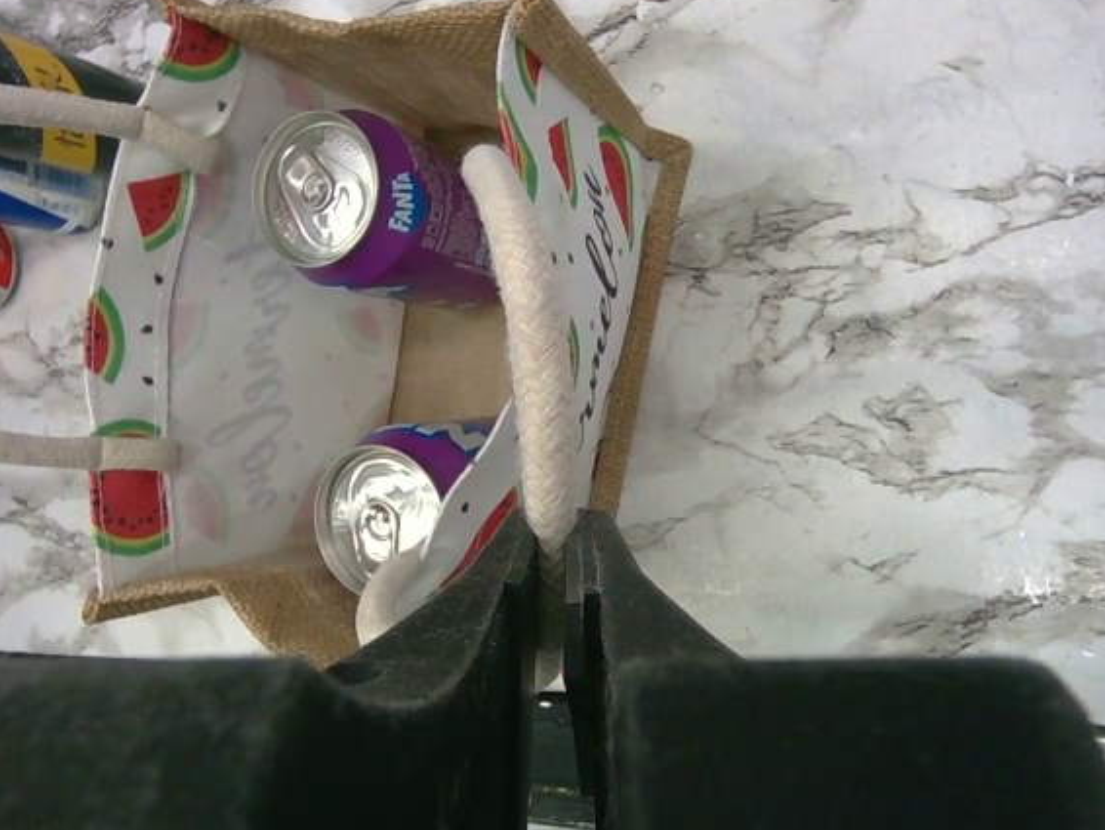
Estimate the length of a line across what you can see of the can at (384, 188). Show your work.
True size: about 5.9 cm
Edges: (365, 292), (396, 127)
Apparent size = sqrt((396 - 365)^2 + (292 - 127)^2) = 168 px
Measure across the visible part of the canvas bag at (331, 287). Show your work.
True size: about 18.5 cm
Edges: (258, 636), (387, 20)
Apparent size = sqrt((387 - 258)^2 + (636 - 20)^2) = 629 px
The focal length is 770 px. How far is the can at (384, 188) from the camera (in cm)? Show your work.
Depth = focal length * true size / apparent size = 770 * 5.9 / 168 = 27.0 cm
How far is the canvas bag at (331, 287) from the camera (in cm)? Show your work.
Depth = focal length * true size / apparent size = 770 * 18.5 / 629 = 22.6 cm
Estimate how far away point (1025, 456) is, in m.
0.293
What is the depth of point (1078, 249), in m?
0.284
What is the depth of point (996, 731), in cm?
3.3
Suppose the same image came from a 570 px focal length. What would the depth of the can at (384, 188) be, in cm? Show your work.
Depth = focal length * true size / apparent size = 570 * 5.9 / 168 = 20.0 cm
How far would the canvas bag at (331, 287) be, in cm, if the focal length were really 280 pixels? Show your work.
Depth = focal length * true size / apparent size = 280 * 18.5 / 629 = 8.2 cm
